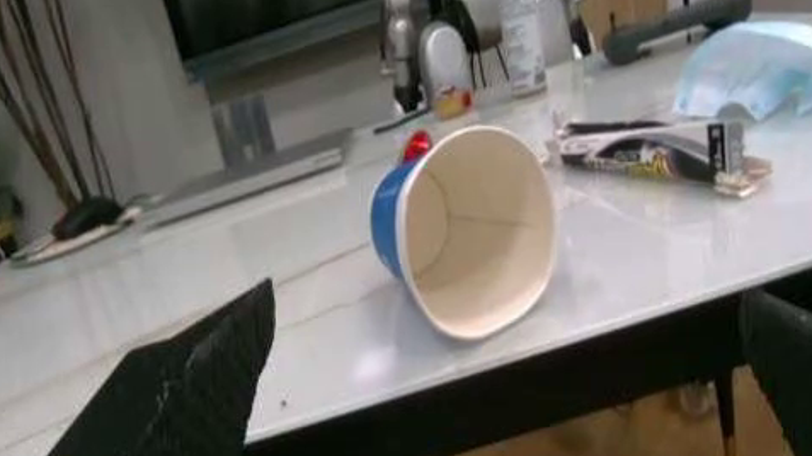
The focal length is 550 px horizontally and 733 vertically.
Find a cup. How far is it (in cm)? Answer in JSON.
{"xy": [463, 218], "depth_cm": 37.0}
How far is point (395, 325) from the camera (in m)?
0.339
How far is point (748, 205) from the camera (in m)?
0.343
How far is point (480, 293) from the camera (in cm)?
33.6
